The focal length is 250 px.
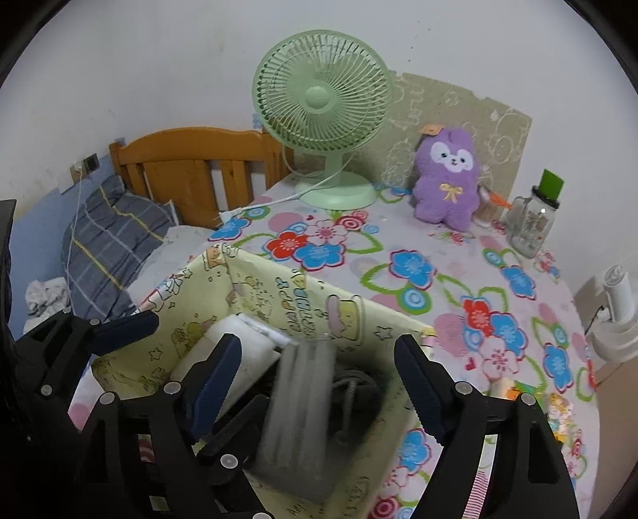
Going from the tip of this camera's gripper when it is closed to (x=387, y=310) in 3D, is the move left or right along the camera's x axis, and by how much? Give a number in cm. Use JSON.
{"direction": "right", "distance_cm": 4.7}

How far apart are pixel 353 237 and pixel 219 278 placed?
9.45 inches

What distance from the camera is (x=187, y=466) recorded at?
0.131 feet

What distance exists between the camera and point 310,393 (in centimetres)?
15.3

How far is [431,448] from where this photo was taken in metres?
0.165

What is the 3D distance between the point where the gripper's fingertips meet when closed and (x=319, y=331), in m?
0.073

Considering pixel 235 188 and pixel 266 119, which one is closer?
pixel 266 119

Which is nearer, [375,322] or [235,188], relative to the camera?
[375,322]

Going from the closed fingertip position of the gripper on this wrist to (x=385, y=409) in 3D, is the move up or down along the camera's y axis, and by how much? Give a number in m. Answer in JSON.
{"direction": "down", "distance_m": 0.051}

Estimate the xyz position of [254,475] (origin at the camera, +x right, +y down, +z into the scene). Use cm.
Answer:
(-4.1, 13.2, 11.7)

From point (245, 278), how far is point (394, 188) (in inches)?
18.44

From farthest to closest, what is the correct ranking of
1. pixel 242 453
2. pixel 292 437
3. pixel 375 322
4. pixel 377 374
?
1. pixel 377 374
2. pixel 375 322
3. pixel 292 437
4. pixel 242 453

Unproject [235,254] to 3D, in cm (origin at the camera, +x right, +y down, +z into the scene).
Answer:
(-6.9, -1.6, 20.3)

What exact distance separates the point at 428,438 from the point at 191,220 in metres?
0.967

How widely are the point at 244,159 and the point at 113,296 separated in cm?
58.6

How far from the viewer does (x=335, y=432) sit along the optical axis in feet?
0.478

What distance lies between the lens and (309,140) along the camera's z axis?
1.148 ft

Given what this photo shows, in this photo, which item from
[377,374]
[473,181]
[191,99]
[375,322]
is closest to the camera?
[375,322]

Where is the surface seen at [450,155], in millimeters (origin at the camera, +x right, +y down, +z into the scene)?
(259, -228, 385)

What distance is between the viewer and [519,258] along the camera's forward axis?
1.226ft

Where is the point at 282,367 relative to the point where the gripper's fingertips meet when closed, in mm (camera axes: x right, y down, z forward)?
(-26, 33, 43)

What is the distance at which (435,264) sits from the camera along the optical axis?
350 mm

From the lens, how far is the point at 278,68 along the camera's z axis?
0.269 meters

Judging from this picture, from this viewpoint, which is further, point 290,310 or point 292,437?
point 290,310

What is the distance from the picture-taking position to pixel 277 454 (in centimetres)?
12.5

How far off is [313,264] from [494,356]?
27.3 centimetres

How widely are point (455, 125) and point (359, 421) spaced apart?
571 mm
